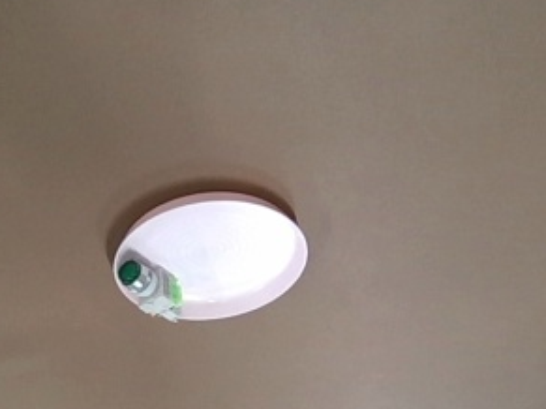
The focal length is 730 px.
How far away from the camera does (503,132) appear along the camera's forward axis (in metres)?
0.638

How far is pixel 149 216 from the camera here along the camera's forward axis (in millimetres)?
628

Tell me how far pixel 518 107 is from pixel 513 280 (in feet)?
0.877

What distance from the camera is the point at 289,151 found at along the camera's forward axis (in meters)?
0.611

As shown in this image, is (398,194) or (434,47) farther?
(398,194)

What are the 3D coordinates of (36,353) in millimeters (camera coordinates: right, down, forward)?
(-262, 165, 779)

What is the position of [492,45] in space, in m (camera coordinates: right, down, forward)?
(0.162, -0.116, 0.567)

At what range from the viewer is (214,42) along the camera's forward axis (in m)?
0.519

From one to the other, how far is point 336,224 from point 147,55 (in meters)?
0.262

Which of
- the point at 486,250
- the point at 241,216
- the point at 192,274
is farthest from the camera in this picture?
the point at 486,250

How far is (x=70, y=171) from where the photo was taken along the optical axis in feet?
1.923

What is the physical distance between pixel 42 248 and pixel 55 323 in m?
0.125

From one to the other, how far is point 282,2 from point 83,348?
1.511 feet

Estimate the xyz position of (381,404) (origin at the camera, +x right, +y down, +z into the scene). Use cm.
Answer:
(15.3, 28.2, 101.3)

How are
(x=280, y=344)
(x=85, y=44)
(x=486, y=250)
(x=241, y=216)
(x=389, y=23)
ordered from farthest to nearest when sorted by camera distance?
(x=280, y=344) → (x=486, y=250) → (x=241, y=216) → (x=389, y=23) → (x=85, y=44)

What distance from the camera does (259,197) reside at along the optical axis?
0.646m

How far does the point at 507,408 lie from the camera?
108.9 cm

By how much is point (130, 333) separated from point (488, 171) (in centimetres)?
40.2

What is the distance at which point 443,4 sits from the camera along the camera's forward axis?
1.744 ft

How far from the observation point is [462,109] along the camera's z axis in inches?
24.02

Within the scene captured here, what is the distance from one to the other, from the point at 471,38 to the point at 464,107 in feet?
0.223

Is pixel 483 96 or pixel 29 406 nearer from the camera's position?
pixel 483 96

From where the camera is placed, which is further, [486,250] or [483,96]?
[486,250]
